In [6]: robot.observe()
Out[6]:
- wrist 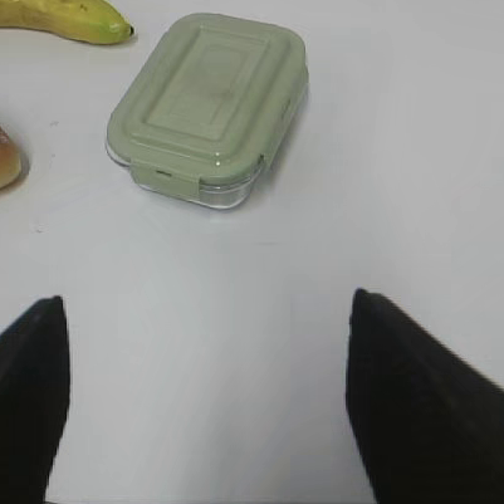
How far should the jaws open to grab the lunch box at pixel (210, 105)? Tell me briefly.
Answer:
About 10.6 cm, judging by the image.
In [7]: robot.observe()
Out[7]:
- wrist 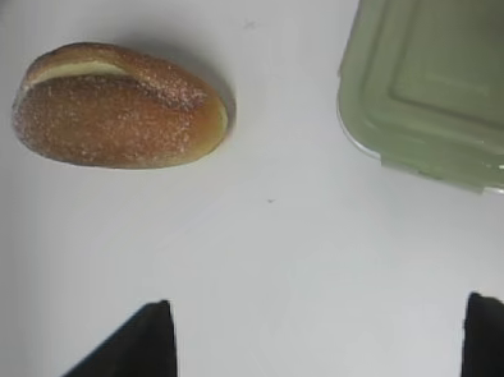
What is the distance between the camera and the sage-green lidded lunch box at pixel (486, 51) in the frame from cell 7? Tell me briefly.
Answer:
25.9 cm from the camera.
